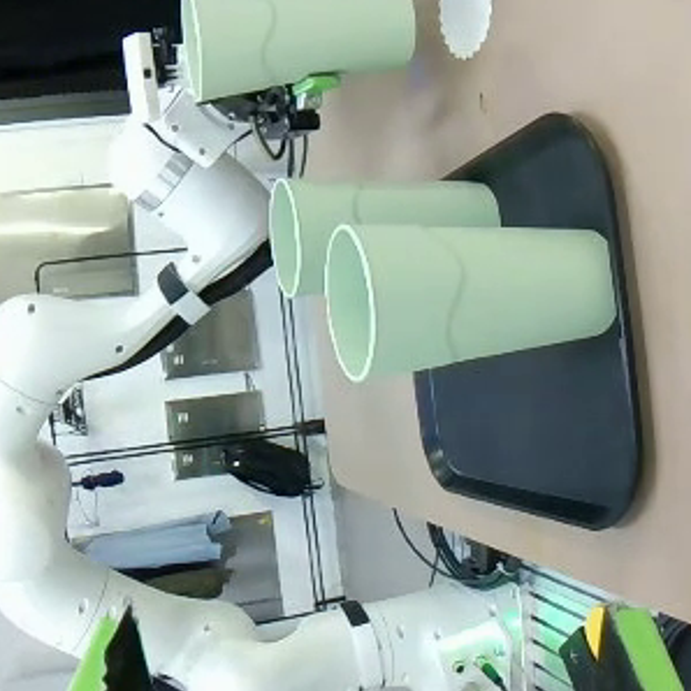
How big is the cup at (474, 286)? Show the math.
Actual size: about 16.8 cm
Edge pixels: (327, 307), (607, 268)
Size in pixels = sqrt((607 - 327)^2 + (307 - 268)^2) = 283 px
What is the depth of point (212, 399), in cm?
430.6
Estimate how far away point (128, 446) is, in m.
4.20
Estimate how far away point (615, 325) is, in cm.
48.4
